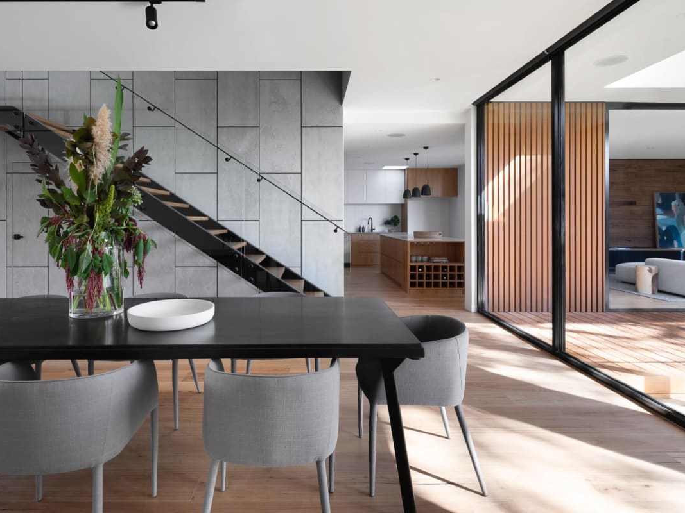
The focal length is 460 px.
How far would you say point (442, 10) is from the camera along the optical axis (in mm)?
3357

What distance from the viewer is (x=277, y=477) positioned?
2.19 meters

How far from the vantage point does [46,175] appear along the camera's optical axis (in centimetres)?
191

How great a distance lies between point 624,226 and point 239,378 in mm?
10866

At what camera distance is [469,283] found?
21.0ft

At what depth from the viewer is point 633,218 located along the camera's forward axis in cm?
1018

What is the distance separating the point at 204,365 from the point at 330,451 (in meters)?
2.63

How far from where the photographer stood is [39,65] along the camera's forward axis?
4.43 meters

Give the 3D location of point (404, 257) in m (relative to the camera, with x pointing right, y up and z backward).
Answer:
(1.10, -0.02, -8.25)

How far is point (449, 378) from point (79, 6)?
11.5ft

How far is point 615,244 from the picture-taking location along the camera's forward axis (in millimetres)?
10155

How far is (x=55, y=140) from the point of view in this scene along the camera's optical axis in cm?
503

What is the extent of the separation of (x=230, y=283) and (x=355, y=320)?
411cm

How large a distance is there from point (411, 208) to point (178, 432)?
10373mm

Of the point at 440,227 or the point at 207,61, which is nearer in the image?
the point at 207,61

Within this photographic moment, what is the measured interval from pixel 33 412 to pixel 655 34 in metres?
4.85

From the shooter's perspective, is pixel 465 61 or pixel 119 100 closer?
pixel 119 100

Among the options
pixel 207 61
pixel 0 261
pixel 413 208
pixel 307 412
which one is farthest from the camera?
pixel 413 208

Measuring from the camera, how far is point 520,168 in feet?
19.6

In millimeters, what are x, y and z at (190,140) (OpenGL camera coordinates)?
(-1906, 1450, -5726)

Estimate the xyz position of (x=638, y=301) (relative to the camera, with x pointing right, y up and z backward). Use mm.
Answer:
(4036, -618, -6464)

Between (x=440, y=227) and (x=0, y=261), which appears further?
(x=440, y=227)

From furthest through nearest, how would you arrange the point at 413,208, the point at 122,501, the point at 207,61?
the point at 413,208, the point at 207,61, the point at 122,501
